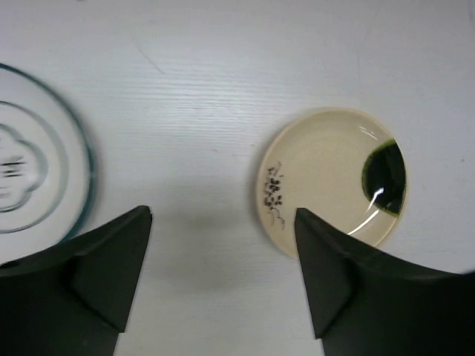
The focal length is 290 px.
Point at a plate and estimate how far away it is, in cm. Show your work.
Position in the image: (334, 163)
Endpoints: (256, 190), (405, 169)
Size in the image = sqrt((405 - 256)^2 + (190 - 169)^2) = 150 px
Real size ≈ 15.4 cm
Depth = focal length * real size / size in the image = 290 * 15.4 / 150 = 29.8 cm
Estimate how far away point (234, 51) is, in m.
0.273
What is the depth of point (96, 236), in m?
0.101
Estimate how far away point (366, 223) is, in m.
0.306
